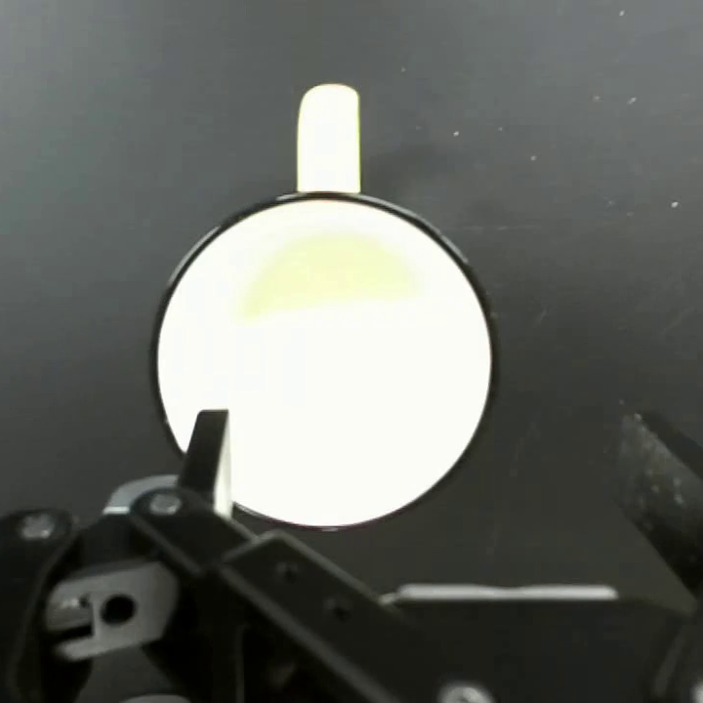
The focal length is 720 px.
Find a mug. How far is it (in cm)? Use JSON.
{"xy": [323, 338], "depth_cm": 18.7}
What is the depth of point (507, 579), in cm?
29.0
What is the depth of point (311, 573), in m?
0.091
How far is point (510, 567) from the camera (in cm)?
28.9
